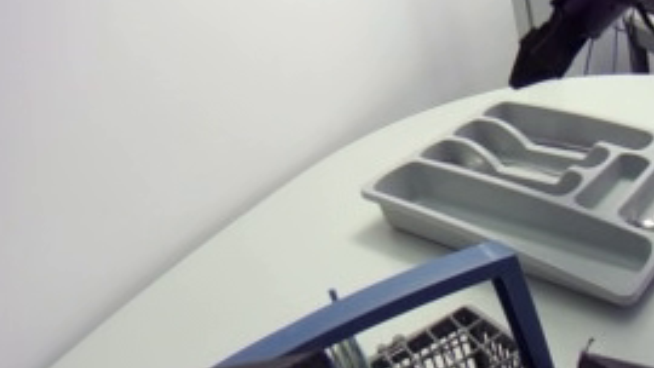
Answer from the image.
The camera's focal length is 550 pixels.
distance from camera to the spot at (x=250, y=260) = 74 centimetres.
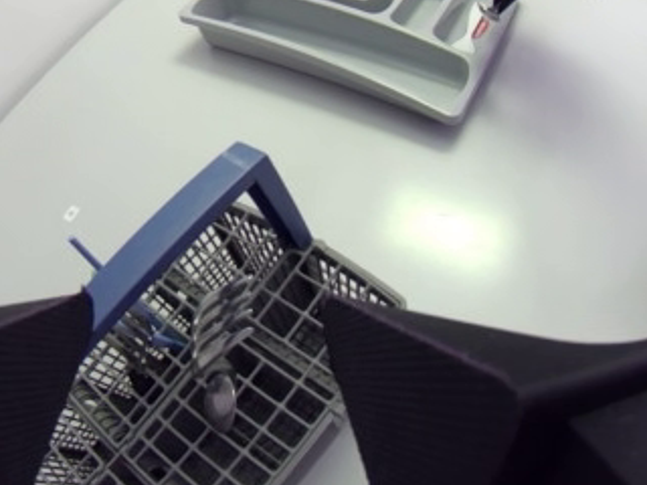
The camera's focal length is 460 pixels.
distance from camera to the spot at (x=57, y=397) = 8 centimetres.
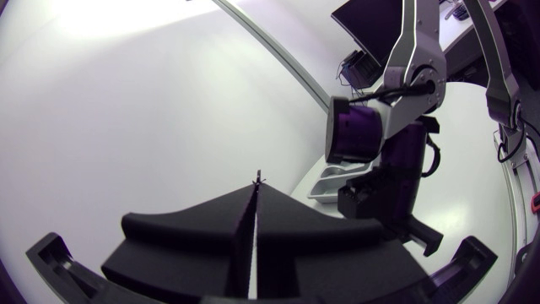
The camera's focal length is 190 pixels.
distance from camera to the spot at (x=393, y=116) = 14 centimetres.
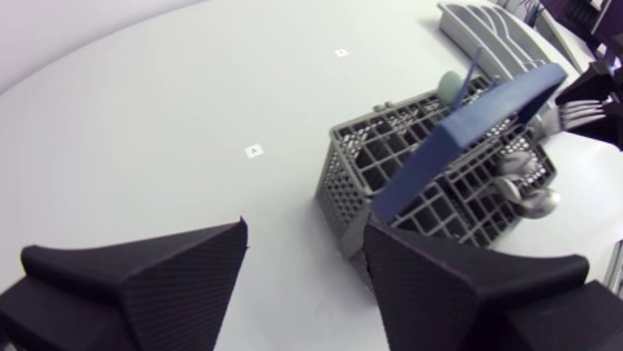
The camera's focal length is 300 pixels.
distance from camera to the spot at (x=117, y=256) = 5 centimetres.
